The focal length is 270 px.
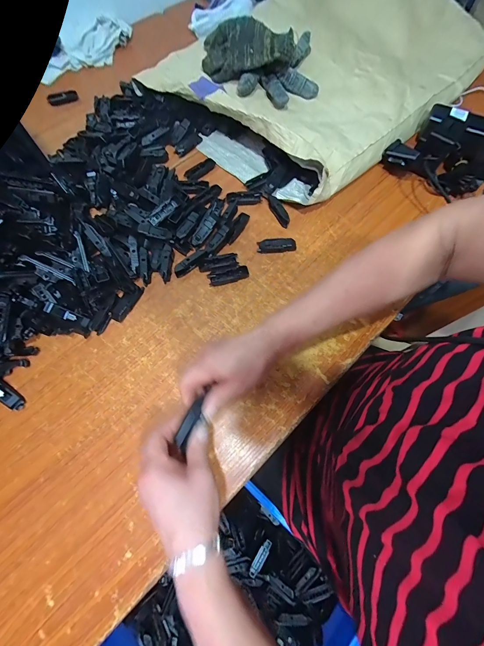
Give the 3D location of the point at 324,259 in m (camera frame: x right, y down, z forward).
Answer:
(0.142, -0.110, 0.467)

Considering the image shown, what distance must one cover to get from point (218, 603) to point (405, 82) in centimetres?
86.5

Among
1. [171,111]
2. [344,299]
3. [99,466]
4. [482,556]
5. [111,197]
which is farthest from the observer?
[171,111]

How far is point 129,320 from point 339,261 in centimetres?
36.2

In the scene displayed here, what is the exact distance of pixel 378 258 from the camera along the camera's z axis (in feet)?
0.951

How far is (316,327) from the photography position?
0.307m

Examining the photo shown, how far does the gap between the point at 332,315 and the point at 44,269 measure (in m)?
0.410

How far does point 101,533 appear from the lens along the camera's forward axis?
32.8 cm

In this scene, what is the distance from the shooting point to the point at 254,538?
0.631 m

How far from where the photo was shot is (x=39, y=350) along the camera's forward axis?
0.411m

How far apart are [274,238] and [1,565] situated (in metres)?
0.567

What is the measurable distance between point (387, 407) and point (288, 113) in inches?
22.71

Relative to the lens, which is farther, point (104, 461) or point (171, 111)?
point (171, 111)

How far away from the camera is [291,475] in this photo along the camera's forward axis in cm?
41.0

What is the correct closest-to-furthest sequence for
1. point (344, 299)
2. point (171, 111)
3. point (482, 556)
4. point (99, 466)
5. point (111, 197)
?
point (482, 556)
point (344, 299)
point (99, 466)
point (111, 197)
point (171, 111)

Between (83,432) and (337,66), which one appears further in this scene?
(337,66)

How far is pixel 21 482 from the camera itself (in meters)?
0.346

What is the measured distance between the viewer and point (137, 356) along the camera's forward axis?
410mm

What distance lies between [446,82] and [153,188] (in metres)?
0.651

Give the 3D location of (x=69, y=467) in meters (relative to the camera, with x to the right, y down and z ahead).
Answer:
(-0.226, 0.189, 0.355)

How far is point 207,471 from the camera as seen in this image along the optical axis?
27.6 cm

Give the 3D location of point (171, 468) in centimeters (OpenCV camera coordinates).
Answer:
(-7.0, 14.5, 27.0)

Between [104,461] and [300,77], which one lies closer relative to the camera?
[104,461]
